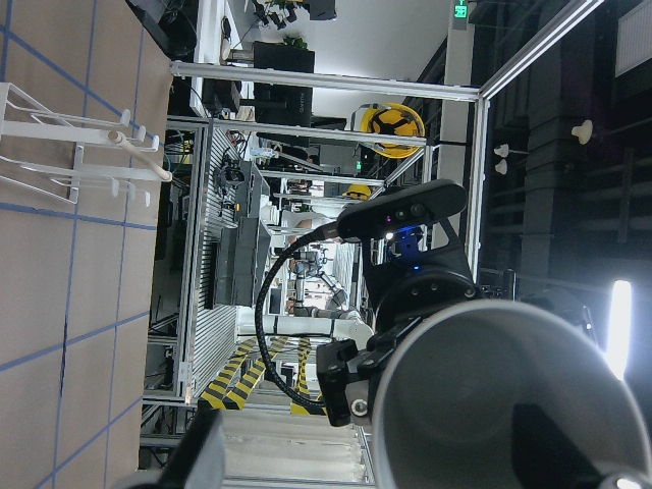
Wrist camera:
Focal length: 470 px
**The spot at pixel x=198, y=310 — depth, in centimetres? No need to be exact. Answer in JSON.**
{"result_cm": 193}

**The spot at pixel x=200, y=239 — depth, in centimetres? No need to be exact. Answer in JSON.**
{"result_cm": 191}

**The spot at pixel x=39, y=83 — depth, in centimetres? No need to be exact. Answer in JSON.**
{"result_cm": 73}

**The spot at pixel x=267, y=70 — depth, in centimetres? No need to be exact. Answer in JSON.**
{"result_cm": 133}

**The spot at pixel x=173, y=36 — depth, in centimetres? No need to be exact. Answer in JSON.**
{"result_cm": 130}

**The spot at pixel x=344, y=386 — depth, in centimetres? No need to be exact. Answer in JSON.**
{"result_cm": 22}

